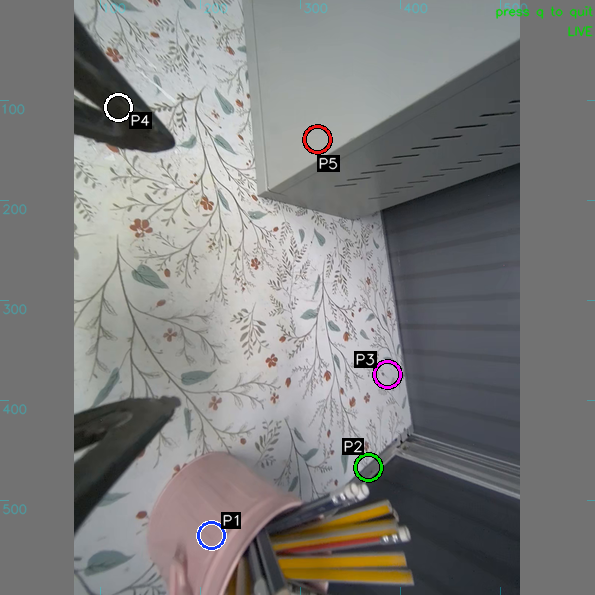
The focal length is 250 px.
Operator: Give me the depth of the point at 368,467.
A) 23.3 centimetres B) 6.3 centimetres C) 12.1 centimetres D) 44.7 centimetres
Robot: D
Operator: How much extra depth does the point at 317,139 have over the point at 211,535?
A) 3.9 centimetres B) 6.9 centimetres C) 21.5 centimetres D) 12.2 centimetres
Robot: B
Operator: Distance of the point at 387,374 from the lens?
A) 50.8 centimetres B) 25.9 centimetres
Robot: A
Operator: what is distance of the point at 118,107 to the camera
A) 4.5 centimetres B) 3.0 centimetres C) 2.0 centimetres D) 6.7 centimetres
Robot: D
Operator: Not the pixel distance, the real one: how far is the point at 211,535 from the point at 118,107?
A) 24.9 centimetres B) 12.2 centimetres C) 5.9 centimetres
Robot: A
